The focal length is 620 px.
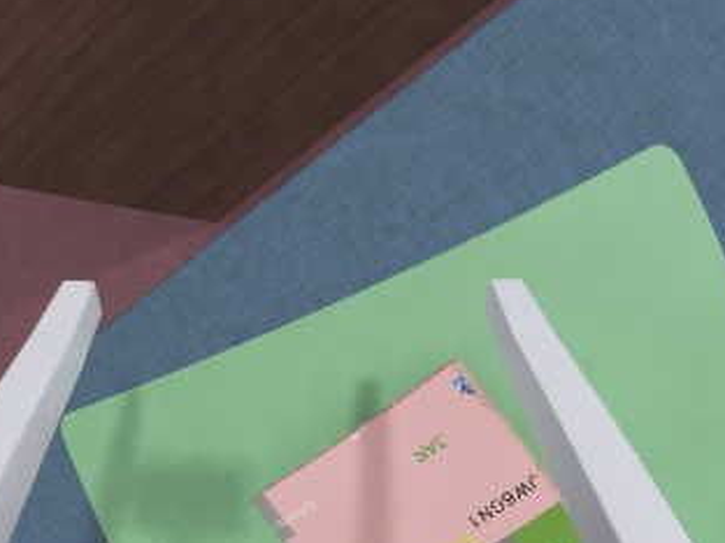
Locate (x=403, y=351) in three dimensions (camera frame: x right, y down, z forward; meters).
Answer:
(0.020, 0.039, 0.299)

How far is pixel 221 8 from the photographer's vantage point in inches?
24.70

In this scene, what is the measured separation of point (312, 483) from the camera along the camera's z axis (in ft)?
0.957

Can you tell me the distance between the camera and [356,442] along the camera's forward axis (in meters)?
0.287

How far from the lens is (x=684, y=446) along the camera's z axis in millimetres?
272

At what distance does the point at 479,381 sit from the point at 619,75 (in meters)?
0.163

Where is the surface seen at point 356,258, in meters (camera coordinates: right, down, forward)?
(-0.003, -0.006, 0.304)

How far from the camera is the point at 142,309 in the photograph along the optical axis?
1.076 feet

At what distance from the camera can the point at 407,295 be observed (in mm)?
298

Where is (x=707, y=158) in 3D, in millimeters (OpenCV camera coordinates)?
(170, -49, 268)

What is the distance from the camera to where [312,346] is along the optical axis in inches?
12.13

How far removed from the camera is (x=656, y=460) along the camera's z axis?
274 mm

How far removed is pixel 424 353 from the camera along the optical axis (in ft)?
0.975
